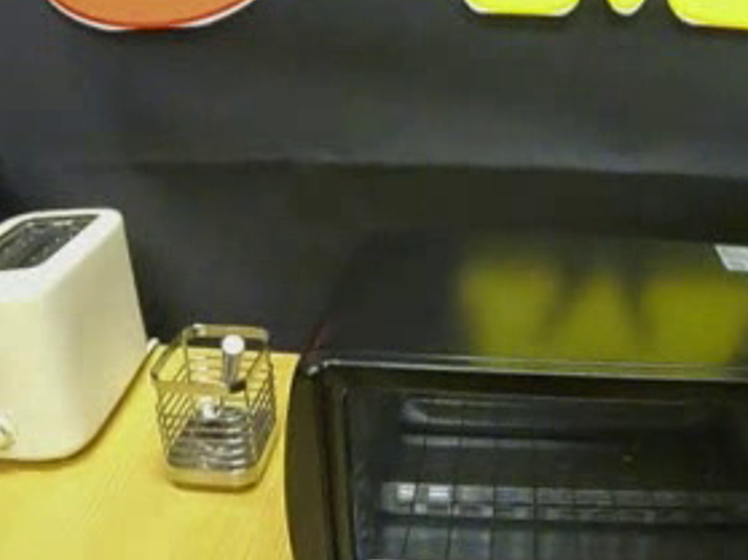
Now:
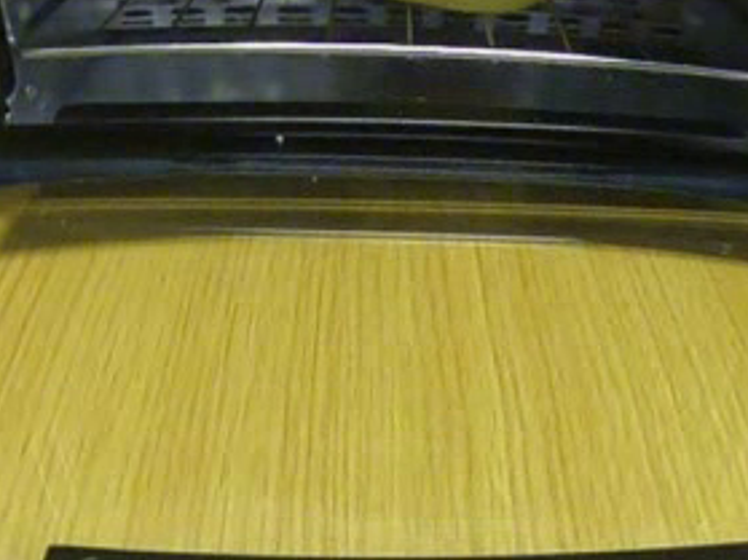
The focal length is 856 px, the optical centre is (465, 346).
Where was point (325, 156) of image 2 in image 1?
out of view
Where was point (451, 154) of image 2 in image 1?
out of view
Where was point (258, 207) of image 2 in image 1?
out of view
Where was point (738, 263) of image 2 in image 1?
out of view
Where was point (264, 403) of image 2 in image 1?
out of view
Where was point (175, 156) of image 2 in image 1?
out of view
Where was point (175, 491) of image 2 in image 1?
out of view
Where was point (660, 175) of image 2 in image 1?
out of view
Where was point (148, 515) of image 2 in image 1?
out of view
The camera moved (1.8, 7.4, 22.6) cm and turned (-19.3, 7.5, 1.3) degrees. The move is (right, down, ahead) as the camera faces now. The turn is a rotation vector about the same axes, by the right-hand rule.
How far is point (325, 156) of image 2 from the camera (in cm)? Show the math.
In image 1: out of view, so can't triangulate
Depth ≈ 22.9 cm
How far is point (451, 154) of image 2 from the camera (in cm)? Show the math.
In image 1: out of view, so can't triangulate
Depth ≈ 23.4 cm
